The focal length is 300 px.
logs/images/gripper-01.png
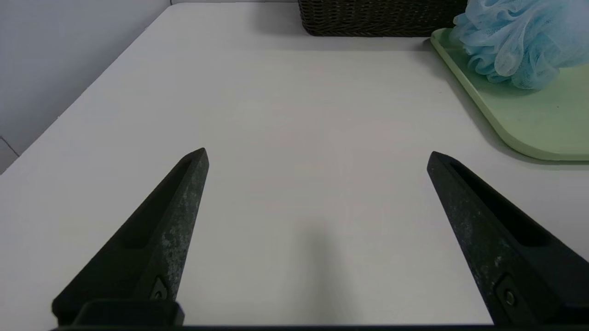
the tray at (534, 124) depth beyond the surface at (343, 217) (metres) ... 0.072
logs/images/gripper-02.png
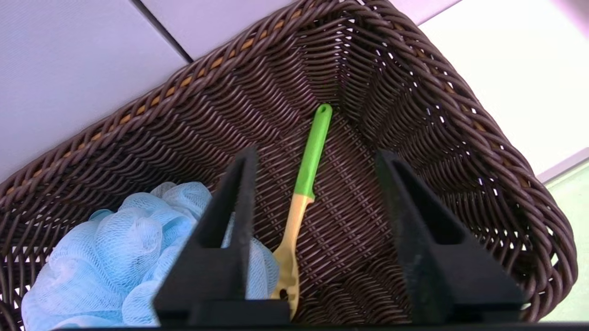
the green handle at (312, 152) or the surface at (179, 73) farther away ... green handle at (312, 152)
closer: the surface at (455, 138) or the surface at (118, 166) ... surface at (455, 138)
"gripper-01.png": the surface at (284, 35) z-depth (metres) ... 0.438
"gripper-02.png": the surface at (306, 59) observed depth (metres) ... 0.198
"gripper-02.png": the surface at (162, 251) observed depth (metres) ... 0.150
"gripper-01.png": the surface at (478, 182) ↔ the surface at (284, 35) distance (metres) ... 0.401
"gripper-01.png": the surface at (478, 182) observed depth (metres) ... 0.099
